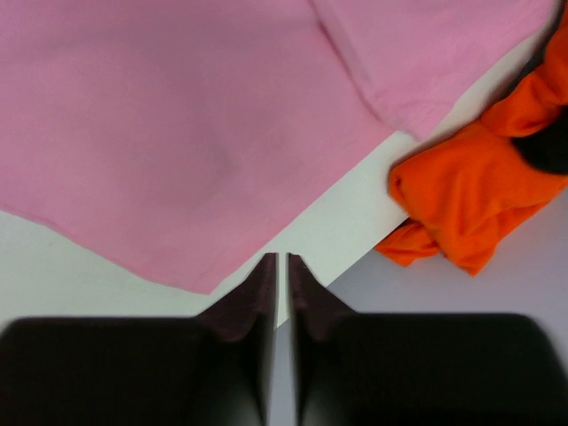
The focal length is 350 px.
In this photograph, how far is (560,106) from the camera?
258mm

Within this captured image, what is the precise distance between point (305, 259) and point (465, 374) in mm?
307

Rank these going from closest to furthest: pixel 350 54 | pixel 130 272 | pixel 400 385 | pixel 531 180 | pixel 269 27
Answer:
pixel 400 385, pixel 269 27, pixel 350 54, pixel 130 272, pixel 531 180

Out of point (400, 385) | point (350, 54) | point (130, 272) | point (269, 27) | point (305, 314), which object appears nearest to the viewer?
point (400, 385)

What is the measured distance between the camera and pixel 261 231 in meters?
0.275

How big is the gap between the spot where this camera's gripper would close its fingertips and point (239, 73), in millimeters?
100

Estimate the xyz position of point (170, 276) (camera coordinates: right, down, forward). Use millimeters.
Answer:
(-81, 48, 257)

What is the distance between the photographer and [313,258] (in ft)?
1.119

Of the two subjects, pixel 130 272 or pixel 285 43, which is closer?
pixel 285 43

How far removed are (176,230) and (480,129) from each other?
0.835ft

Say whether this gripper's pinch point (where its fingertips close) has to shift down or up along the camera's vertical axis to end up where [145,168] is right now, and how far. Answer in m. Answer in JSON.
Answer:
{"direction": "up", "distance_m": 0.045}

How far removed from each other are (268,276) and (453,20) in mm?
209

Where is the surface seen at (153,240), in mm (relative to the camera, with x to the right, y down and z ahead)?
(-83, 19, 228)

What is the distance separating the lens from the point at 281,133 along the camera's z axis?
0.219 metres

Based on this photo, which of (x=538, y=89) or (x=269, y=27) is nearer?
(x=269, y=27)

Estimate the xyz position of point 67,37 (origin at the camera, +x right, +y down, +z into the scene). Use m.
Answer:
(-0.086, -0.070, 0.139)

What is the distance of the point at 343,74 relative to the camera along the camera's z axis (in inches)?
8.28

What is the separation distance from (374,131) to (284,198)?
0.082 metres

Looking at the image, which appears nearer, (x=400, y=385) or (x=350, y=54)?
(x=400, y=385)

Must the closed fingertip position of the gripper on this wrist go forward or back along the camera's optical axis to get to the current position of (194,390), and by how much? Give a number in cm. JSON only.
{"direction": "back", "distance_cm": 10.2}

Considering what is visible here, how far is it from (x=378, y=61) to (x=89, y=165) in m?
0.175

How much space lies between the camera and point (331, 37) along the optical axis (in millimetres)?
189

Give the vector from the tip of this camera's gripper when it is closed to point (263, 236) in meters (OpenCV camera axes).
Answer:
(-0.014, -0.001, 0.131)

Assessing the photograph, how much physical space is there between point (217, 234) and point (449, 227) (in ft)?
0.682

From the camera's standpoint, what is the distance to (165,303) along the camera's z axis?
0.285 m

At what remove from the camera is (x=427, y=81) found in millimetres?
229

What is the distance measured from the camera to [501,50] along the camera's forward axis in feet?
0.841
